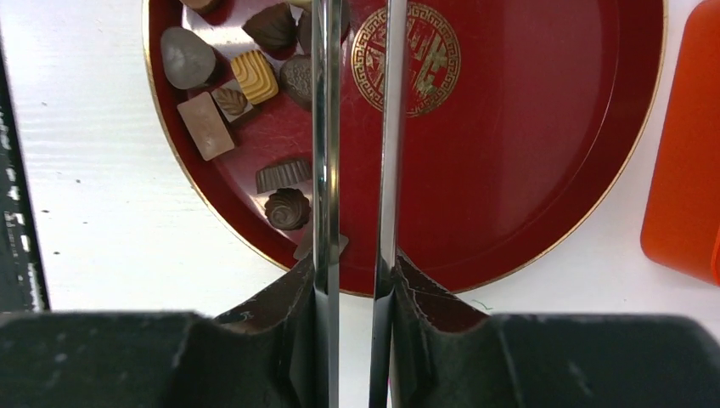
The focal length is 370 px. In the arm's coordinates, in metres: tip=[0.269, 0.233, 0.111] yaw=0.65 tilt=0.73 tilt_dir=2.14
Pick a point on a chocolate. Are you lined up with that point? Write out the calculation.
Chocolate: at (205, 125)
Spot straight below the gripper: (345, 206)
Error right in the picture ≈ -0.083 m
Error up in the picture ≈ 0.052 m
Picture right, in the arm's axes = (cos(yaw), sin(yaw)) = (cos(0.65), sin(0.65)) = (0.796, 0.605)
Picture up, in the arm's axes = (-sin(yaw), cos(yaw)) = (-0.605, 0.796)
Move = error right × picture right + error up × picture up = -0.083 × (0.796, 0.605) + 0.052 × (-0.605, 0.796) = (-0.098, -0.009) m
Goal = tip + move = (0.269, 0.233) + (-0.098, -0.009) = (0.171, 0.224) m
Distance to move = √((-0.098)² + (-0.009)²) = 0.098 m
Lined up (within 0.02 m)? 0.098 ≥ 0.02, so no
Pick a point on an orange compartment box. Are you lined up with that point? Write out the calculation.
Orange compartment box: at (681, 227)
Spot straight below the gripper: (345, 206)
Error right in the picture ≈ 0.216 m
Error up in the picture ≈ -0.011 m
Picture right, in the arm's axes = (cos(yaw), sin(yaw)) = (cos(0.65), sin(0.65)) = (0.796, 0.605)
Picture up, in the arm's axes = (-sin(yaw), cos(yaw)) = (-0.605, 0.796)
Move = error right × picture right + error up × picture up = 0.216 × (0.796, 0.605) + (-0.011) × (-0.605, 0.796) = (0.179, 0.122) m
Goal = tip + move = (0.269, 0.233) + (0.179, 0.122) = (0.448, 0.355) m
Distance to move = √(0.179² + 0.122²) = 0.217 m
Lined up (within 0.02 m)? 0.217 ≥ 0.02, so no
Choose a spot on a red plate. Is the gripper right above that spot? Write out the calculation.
Red plate: at (536, 71)
Spot straight below the gripper: (345, 206)
Error right in the picture ≈ 0.125 m
Error up in the picture ≈ 0.088 m
Picture right, in the arm's axes = (cos(yaw), sin(yaw)) = (cos(0.65), sin(0.65)) = (0.796, 0.605)
Picture up, in the arm's axes = (-sin(yaw), cos(yaw)) = (-0.605, 0.796)
Move = error right × picture right + error up × picture up = 0.125 × (0.796, 0.605) + 0.088 × (-0.605, 0.796) = (0.046, 0.146) m
Goal = tip + move = (0.269, 0.233) + (0.046, 0.146) = (0.315, 0.379) m
Distance to move = √(0.046² + 0.146²) = 0.153 m
Lined up (within 0.02 m)? 0.153 ≥ 0.02, so no
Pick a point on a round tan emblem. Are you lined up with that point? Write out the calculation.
Round tan emblem: at (433, 44)
Spot straight below the gripper: (345, 206)
Error right in the picture ≈ 0.056 m
Error up in the picture ≈ 0.103 m
Picture right, in the arm's axes = (cos(yaw), sin(yaw)) = (cos(0.65), sin(0.65)) = (0.796, 0.605)
Picture up, in the arm's axes = (-sin(yaw), cos(yaw)) = (-0.605, 0.796)
Move = error right × picture right + error up × picture up = 0.056 × (0.796, 0.605) + 0.103 × (-0.605, 0.796) = (-0.018, 0.116) m
Goal = tip + move = (0.269, 0.233) + (-0.018, 0.116) = (0.251, 0.349) m
Distance to move = √((-0.018)² + 0.116²) = 0.117 m
Lined up (within 0.02 m)? 0.117 ≥ 0.02, so no
